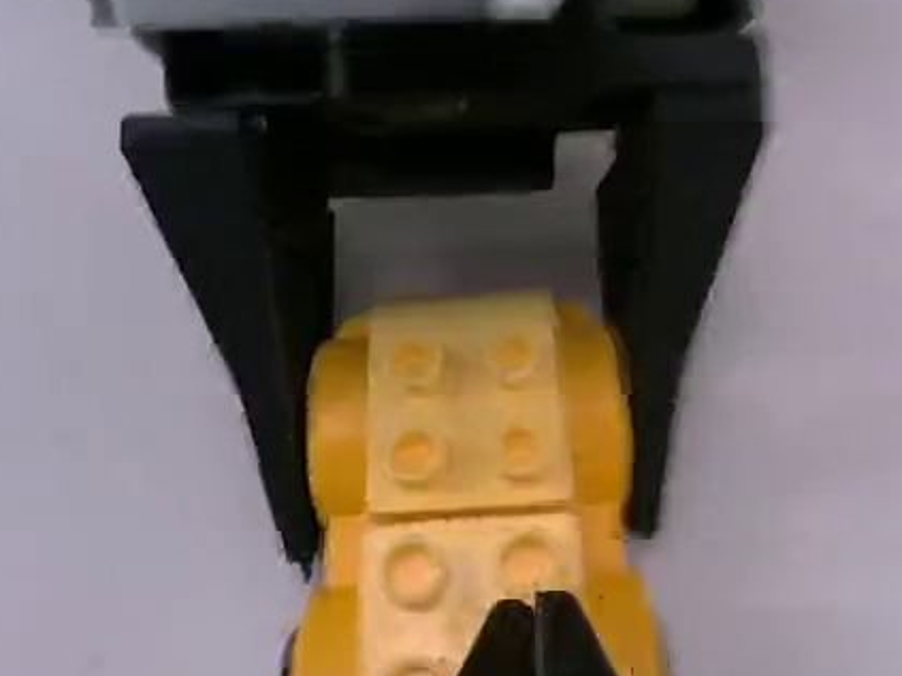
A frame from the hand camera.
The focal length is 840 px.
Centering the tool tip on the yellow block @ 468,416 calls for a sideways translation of 0.5 inches left.
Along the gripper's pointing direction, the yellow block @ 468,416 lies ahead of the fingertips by 1.9 inches.
